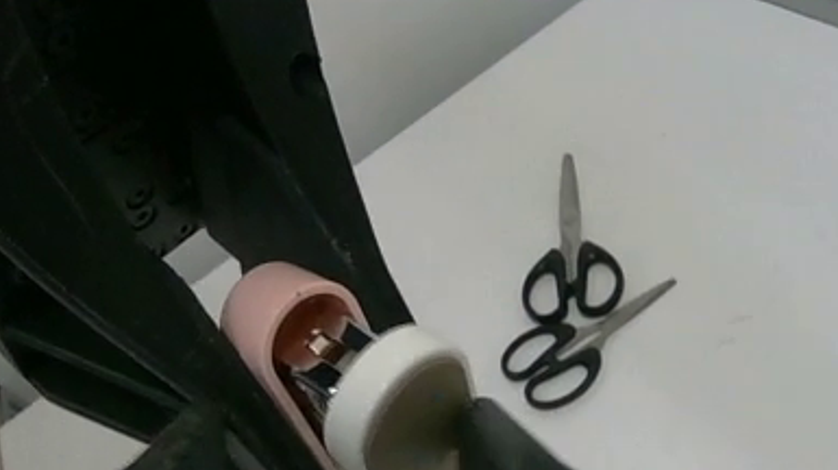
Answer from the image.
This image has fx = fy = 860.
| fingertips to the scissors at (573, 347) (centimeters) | 39.2 |
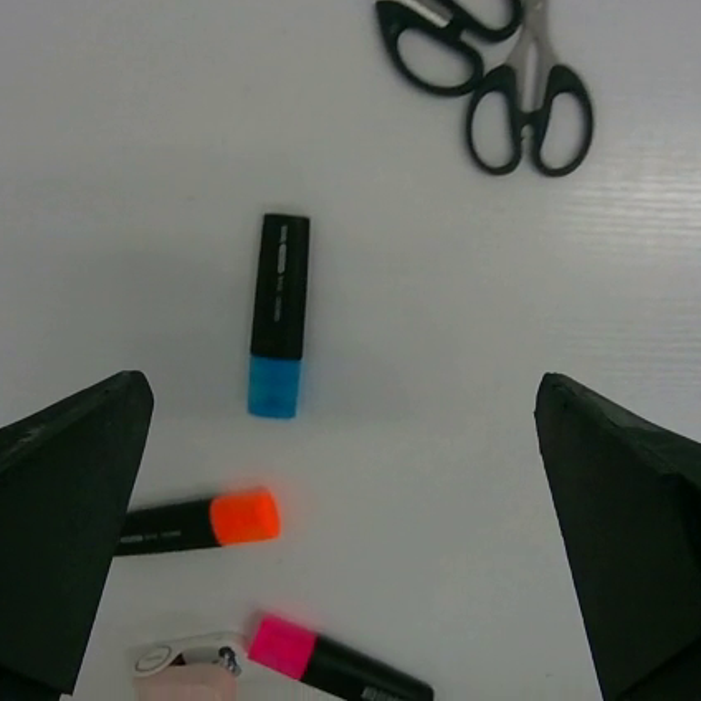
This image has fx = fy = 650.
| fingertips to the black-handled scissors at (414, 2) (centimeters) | 22.5 |
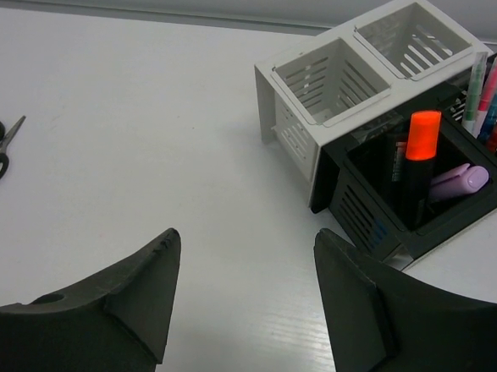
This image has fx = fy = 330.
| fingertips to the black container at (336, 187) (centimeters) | 17.6 |
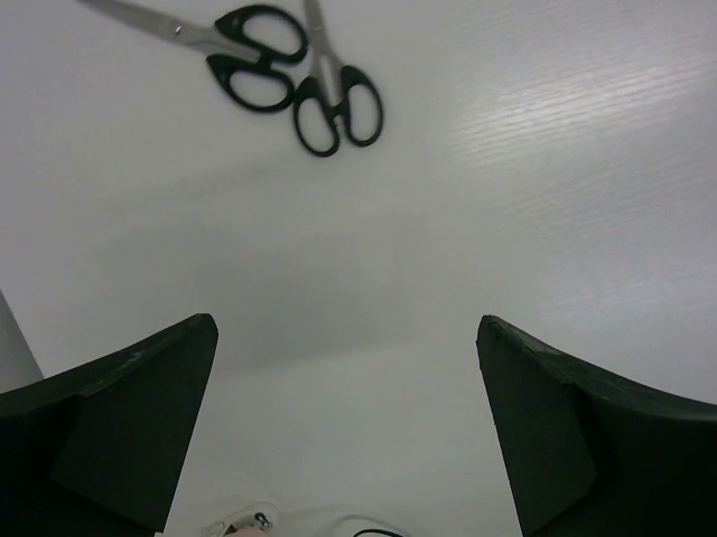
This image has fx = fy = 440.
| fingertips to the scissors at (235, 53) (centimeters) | 21.7 |
